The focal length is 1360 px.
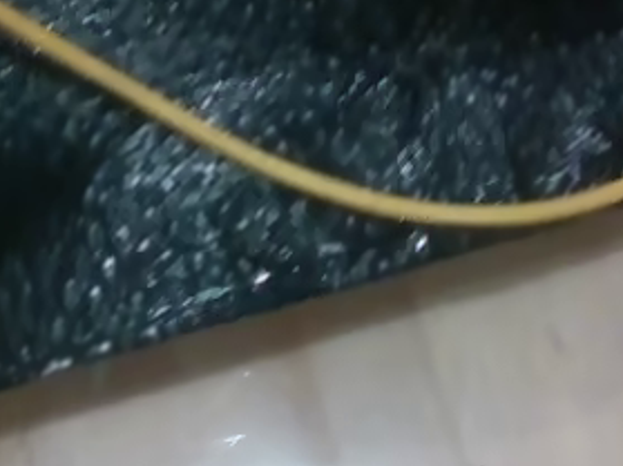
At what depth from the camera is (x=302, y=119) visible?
0.427 m

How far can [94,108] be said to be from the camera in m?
0.418

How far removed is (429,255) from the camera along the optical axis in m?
0.425

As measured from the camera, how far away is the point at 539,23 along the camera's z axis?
445mm

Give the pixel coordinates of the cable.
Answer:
[206, 132]

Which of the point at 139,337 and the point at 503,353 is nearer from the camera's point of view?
the point at 139,337

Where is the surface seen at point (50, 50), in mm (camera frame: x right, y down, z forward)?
(-81, -57, 417)

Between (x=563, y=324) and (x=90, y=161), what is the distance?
0.562 feet

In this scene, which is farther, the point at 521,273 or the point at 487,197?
the point at 521,273

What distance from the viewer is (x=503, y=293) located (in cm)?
46.9

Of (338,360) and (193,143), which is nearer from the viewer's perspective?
(193,143)

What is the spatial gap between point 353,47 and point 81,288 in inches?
4.56

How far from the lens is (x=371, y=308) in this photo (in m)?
0.464

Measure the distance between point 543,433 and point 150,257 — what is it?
14.7cm

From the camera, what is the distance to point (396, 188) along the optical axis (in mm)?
425

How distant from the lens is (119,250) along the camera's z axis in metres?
0.412

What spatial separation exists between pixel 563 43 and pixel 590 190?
0.050m

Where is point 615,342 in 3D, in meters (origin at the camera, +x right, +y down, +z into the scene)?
(0.103, 0.037, 0.467)
